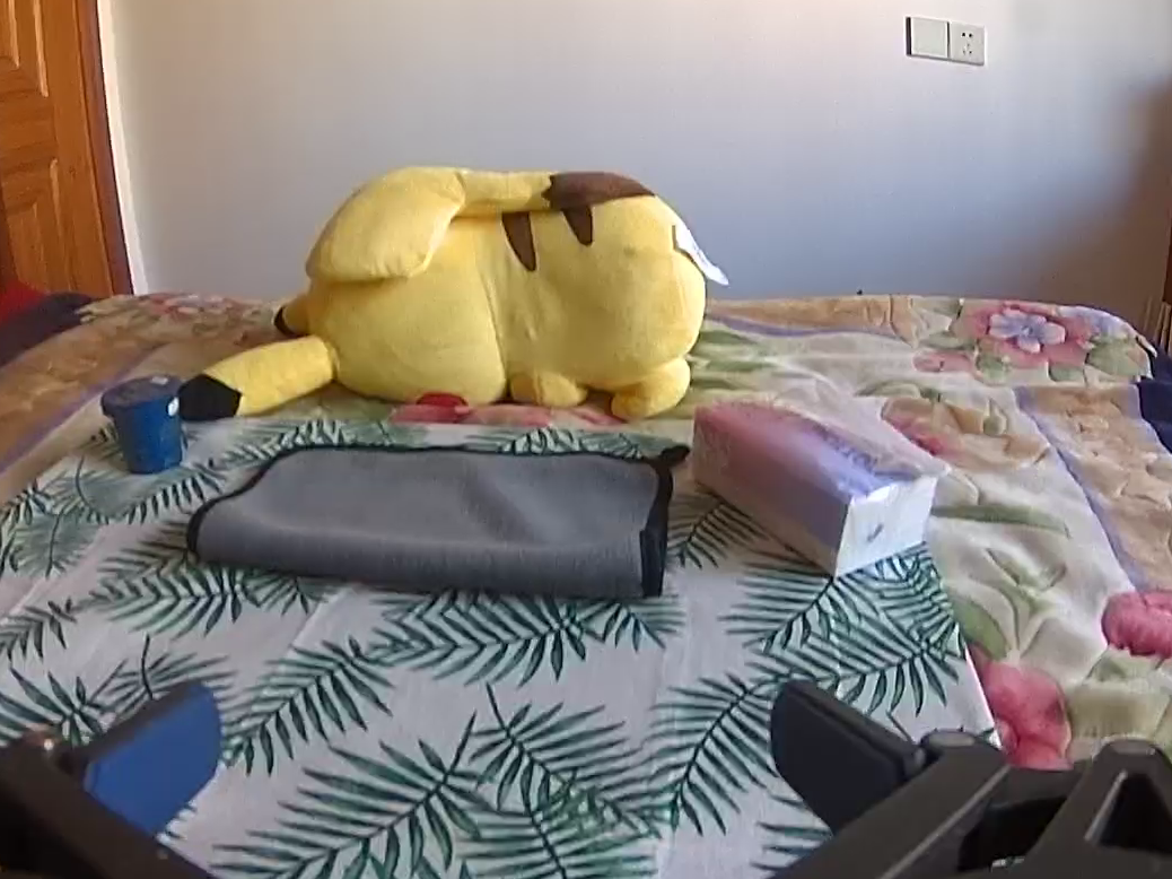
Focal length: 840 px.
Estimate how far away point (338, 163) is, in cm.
176.9
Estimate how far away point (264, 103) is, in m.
1.73
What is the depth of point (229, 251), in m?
1.93
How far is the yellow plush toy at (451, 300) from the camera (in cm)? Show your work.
Physical span: about 21.5 cm
Endpoints: (451, 169), (452, 394)
Span in pixels = sqrt((452 - 451)^2 + (394 - 169)^2) = 225 px
Depth = focal length * physical span / span in pixels = 840 * 21.5 / 225 = 80.3 cm
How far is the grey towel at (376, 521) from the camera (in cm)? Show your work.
Physical span: about 30.0 cm
Endpoints: (192, 520), (666, 523)
Span in pixels = sqrt((666 - 192)^2 + (523 - 520)^2) = 474 px
Depth = focal length * physical span / span in pixels = 840 * 30.0 / 474 = 53.2 cm
